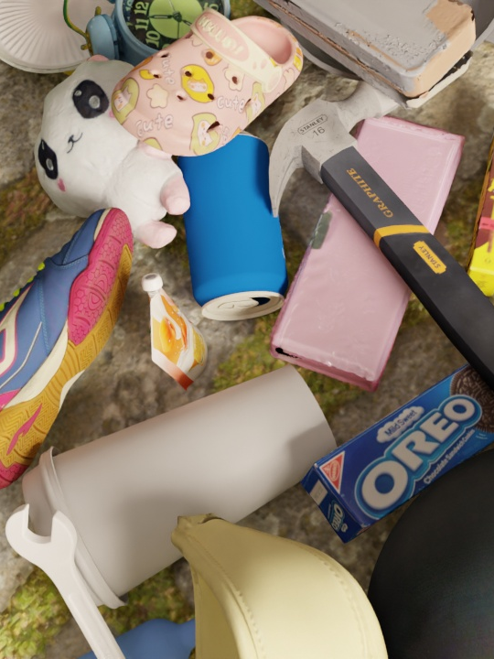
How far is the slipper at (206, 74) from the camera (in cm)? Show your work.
Edge pixels: (138, 143), (282, 26)
Real size across the line of sight: about 14.7 cm
Size in pixels = sqrt((282 - 138)^2 + (143 - 26)^2) = 186 px
Focal length: about 840 px
Depth = focal length * real size / size in pixels = 840 * 14.7 / 186 = 66.4 cm
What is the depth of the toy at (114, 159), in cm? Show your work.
Edge pixels: (77, 67), (162, 247)
Real size across the line of sight: about 17.2 cm
Size in pixels = sqrt((162 - 77)^2 + (247 - 67)^2) = 199 px
Depth = focal length * real size / size in pixels = 840 * 17.2 / 199 = 72.6 cm
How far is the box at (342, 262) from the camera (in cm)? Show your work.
Edge pixels: (413, 122), (319, 372)
Real size across the line of sight: about 21.5 cm
Size in pixels = sqrt((413 - 319)^2 + (372 - 122)^2) = 267 px
Depth = focal length * real size / size in pixels = 840 * 21.5 / 267 = 67.6 cm
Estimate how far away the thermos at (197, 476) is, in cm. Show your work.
Edge pixels: (45, 535), (288, 367)
Real size across the line of sight: about 22.8 cm
Size in pixels = sqrt((288 - 45)^2 + (535 - 367)^2) = 295 px
Depth = focal length * real size / size in pixels = 840 * 22.8 / 295 = 64.9 cm
